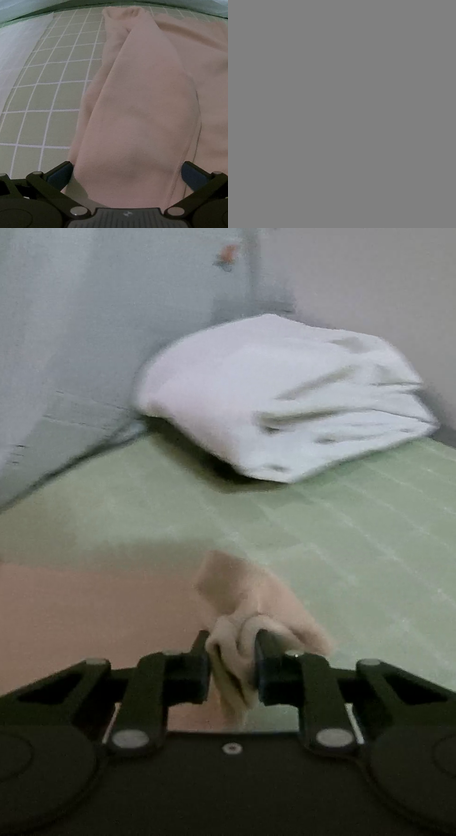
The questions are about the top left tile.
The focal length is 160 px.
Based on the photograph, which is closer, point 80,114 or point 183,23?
point 80,114

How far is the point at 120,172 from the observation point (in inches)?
5.15

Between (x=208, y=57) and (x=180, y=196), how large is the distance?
210 mm

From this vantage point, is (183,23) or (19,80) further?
(183,23)

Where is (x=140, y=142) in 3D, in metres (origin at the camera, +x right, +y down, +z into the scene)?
(0.023, 0.025, 0.139)

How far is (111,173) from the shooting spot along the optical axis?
5.14 inches

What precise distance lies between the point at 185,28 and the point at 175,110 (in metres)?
0.201

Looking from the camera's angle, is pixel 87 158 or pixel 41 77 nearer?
pixel 87 158

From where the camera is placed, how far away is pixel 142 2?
1.203 feet

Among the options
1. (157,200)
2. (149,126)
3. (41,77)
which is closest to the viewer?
(157,200)

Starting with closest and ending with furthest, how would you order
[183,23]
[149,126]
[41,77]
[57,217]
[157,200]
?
[57,217]
[157,200]
[149,126]
[41,77]
[183,23]

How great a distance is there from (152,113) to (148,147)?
0.036m

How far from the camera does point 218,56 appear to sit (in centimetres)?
21.7

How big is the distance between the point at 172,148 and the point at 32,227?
0.129 metres

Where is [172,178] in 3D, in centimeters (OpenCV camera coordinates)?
(5.0, 5.6, 12.9)

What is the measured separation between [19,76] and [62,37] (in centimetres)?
11.5

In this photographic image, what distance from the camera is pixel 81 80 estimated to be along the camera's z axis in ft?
0.681

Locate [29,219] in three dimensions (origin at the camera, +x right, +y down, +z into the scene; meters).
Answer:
(-0.034, 0.040, 0.047)

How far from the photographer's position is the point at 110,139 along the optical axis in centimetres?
14.3

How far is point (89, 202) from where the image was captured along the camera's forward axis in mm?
124

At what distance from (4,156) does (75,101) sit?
109mm

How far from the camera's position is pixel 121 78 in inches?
6.92

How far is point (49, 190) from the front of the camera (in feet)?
0.240
